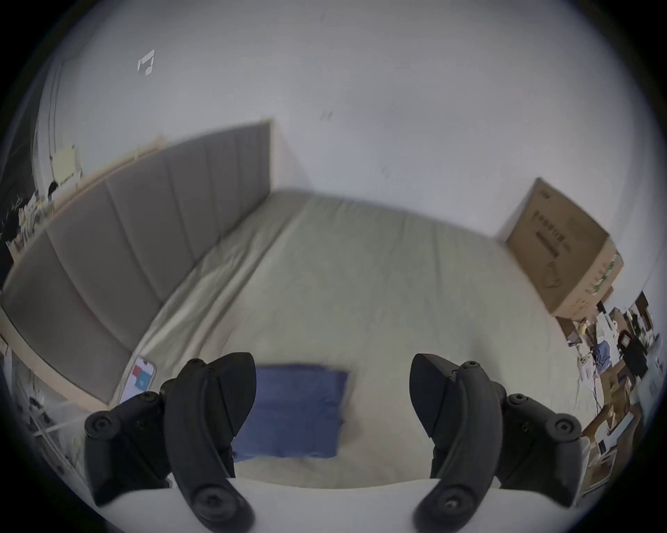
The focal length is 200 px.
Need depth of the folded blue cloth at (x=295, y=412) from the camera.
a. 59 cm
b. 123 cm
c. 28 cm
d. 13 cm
c.
